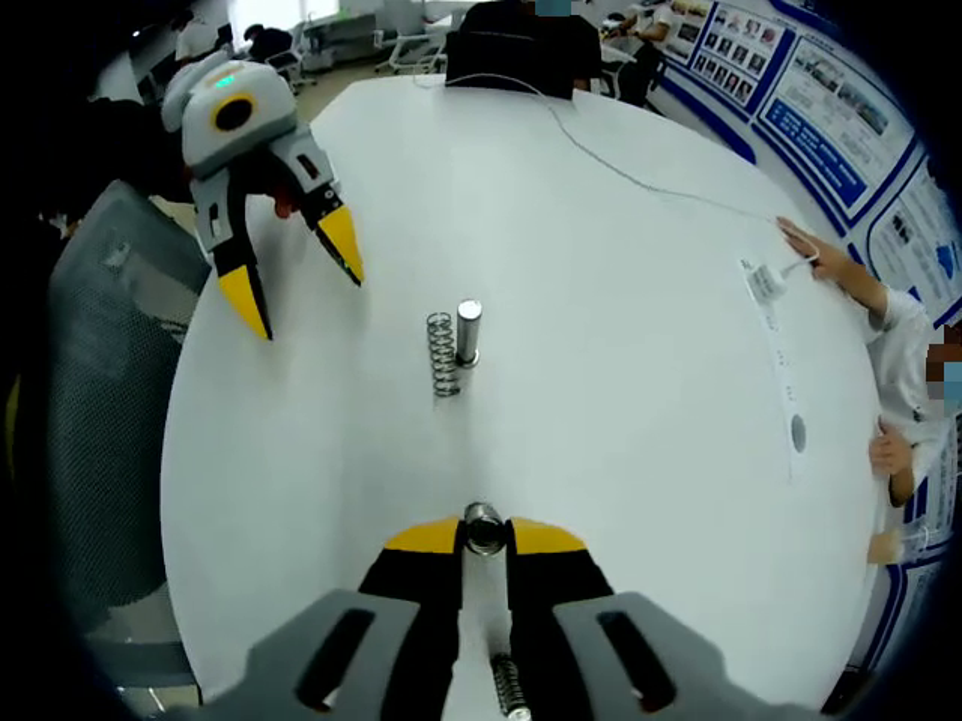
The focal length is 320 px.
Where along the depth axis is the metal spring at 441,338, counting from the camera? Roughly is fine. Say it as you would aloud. twenty centimetres
